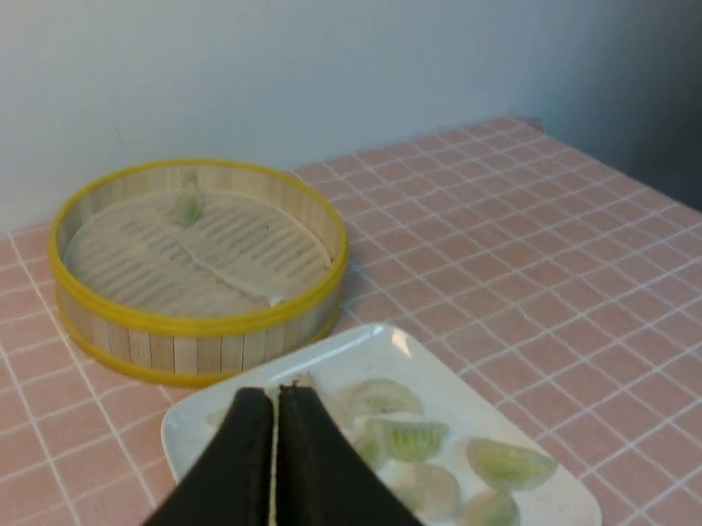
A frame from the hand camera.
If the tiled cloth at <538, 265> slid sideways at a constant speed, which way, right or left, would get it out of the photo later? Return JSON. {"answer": "left"}
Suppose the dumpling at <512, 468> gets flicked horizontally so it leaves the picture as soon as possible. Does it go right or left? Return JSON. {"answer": "right"}
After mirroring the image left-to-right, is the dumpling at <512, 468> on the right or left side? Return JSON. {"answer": "left"}
